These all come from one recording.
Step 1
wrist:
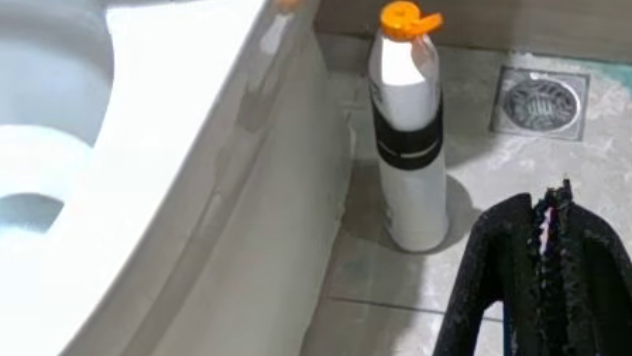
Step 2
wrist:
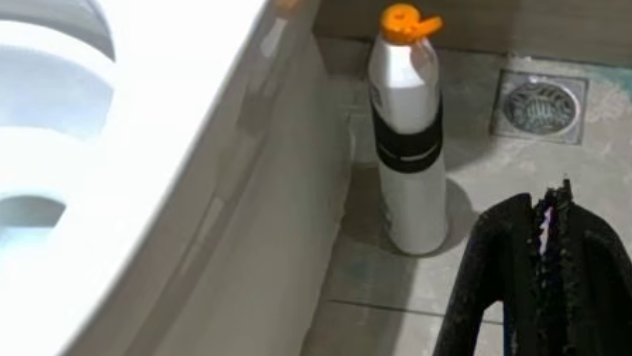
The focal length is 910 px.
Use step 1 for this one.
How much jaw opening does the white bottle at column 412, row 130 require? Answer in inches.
It's about 2.3 inches across.
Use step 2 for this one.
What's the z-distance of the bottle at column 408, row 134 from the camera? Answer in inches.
Estimated at 29.0 inches.
